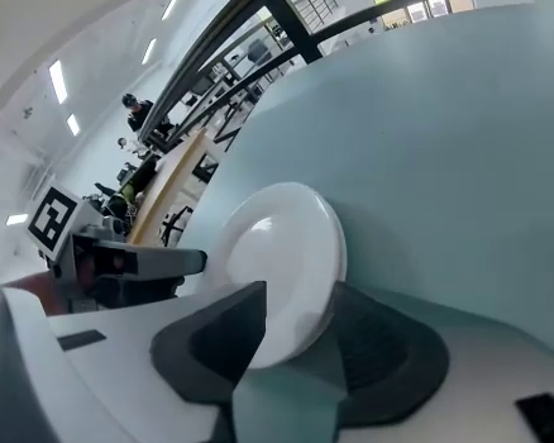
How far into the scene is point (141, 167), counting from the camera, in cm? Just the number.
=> 100.5
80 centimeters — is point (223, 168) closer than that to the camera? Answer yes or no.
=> Yes.
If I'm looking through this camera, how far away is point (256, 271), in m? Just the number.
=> 0.170
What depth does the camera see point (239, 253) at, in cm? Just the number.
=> 19.4
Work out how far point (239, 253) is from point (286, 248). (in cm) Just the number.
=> 5.8
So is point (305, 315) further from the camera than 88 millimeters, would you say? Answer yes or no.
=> Yes.
